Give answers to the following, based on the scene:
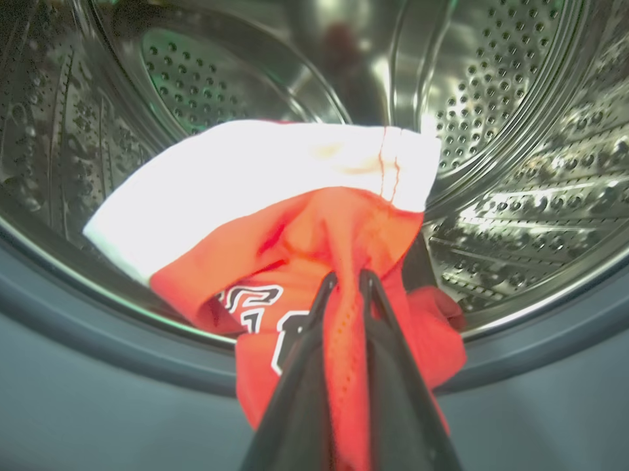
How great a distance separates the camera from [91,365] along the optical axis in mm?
150

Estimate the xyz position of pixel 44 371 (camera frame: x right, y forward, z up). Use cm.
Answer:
(-11.2, 13.7, -5.6)

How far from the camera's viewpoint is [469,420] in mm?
125

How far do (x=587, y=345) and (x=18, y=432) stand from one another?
218mm

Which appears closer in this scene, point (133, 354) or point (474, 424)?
point (474, 424)

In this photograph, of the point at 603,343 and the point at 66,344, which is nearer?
the point at 603,343

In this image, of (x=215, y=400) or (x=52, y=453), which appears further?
(x=215, y=400)

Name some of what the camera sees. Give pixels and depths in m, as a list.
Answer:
- grey rubber seal (586, 314): 0.118 m

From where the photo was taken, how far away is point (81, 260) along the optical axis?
7.10 inches

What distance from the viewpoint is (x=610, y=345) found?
10.5 centimetres

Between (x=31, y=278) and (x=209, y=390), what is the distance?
0.10 m

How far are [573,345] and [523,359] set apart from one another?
21 millimetres

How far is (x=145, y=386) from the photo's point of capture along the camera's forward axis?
0.15m

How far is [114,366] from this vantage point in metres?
0.15

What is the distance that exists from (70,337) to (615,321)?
0.23 metres

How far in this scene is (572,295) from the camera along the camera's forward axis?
0.13m

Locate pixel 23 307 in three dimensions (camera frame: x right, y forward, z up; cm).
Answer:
(-12.8, 14.8, -3.2)

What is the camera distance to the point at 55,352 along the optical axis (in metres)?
0.14
